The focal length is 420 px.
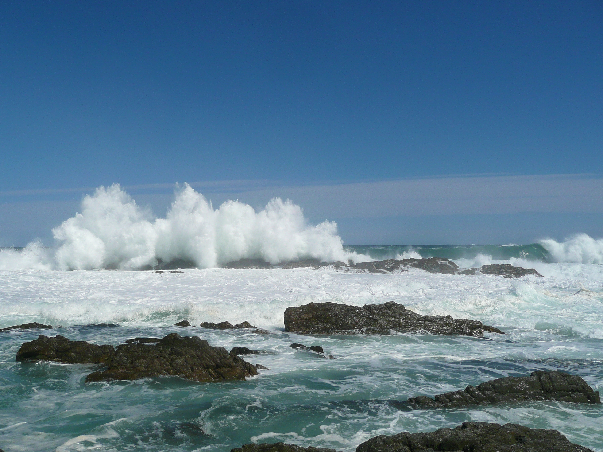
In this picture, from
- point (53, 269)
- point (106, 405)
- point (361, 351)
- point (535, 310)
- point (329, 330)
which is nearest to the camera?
point (106, 405)

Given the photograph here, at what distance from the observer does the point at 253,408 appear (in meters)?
5.64

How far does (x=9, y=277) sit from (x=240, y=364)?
16.4 metres

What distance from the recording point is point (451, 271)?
81.0ft

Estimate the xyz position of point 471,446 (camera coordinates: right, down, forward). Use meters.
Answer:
(1.54, 2.01, 3.81)

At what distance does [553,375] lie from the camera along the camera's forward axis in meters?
5.98

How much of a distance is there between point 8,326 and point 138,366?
6.45 meters

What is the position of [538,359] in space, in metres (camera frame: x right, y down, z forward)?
(4.61, 2.60, 8.13)

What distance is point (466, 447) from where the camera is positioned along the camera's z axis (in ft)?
12.5

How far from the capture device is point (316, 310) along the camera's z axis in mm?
11122

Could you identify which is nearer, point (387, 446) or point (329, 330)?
point (387, 446)

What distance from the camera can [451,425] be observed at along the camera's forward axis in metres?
4.81

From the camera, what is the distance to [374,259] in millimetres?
38935

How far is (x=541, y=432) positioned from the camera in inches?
161

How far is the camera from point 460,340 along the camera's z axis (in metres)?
9.89

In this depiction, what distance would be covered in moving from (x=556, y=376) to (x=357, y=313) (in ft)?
17.6

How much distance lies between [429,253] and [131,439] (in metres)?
49.4

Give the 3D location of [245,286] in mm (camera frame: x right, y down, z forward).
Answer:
(-2268, 2463, 17103)

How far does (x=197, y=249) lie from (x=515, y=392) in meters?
24.8

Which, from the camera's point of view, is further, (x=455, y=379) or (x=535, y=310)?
(x=535, y=310)

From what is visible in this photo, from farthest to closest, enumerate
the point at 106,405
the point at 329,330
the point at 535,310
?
the point at 535,310
the point at 329,330
the point at 106,405

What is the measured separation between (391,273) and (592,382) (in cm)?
1640

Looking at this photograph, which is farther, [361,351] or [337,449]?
[361,351]
